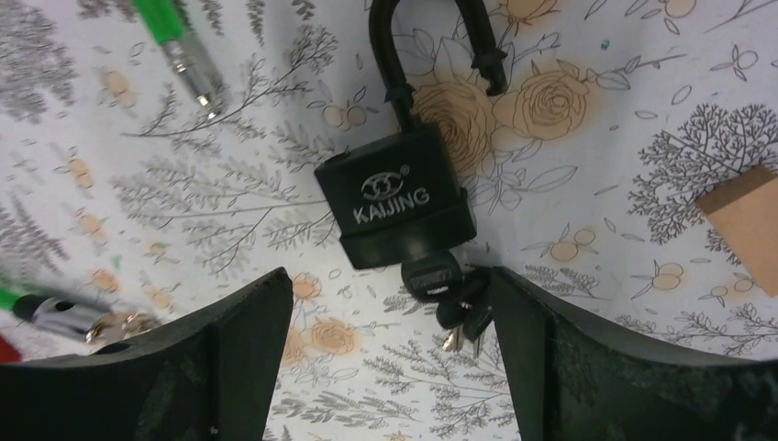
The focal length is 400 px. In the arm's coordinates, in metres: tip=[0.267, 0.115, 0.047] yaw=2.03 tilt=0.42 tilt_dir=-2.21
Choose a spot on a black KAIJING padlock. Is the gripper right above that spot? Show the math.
Black KAIJING padlock: at (400, 197)
Spot straight below the gripper: (398, 252)
Error right in the image: about 0.000 m
Error up in the image: about 0.022 m
Image right, in the arm's axes = (cos(yaw), sin(yaw)) = (cos(2.03), sin(2.03)) = (-0.443, 0.896)
Image up, in the arm's axes = (-sin(yaw), cos(yaw)) = (-0.896, -0.443)
Move = error right * image right + error up * image up = 0.000 * (-0.443, 0.896) + 0.022 * (-0.896, -0.443) = (-0.020, -0.010) m
New position = tip + move = (0.267, 0.115) + (-0.020, -0.010) = (0.247, 0.105) m
Distance to move = sqrt((-0.020)^2 + (-0.010)^2) = 0.022 m
Lined up (within 0.02 m)? 0.022 >= 0.02, so no
